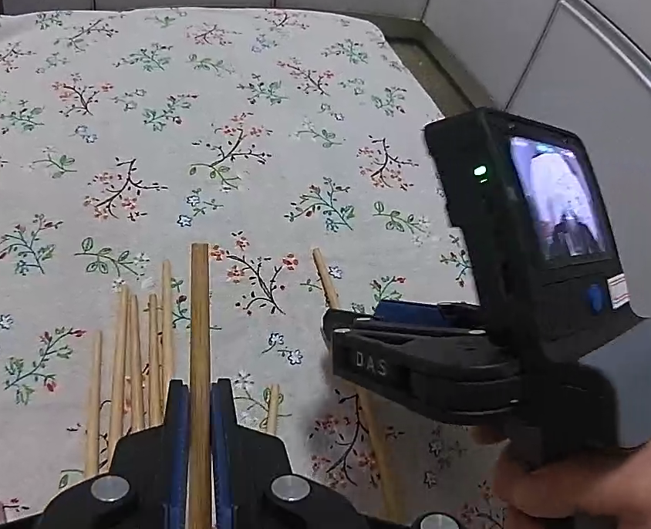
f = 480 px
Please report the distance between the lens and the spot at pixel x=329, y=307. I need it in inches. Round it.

roughly 11 inches

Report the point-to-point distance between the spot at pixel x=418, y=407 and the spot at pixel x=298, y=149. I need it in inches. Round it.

roughly 9 inches

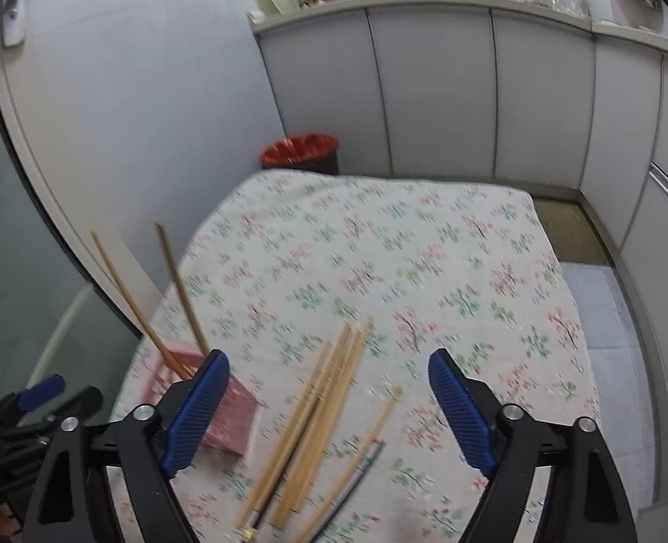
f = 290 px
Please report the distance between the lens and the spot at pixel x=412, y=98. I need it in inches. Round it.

roughly 32 inches

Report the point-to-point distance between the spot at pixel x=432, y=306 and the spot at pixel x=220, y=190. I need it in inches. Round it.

roughly 26 inches

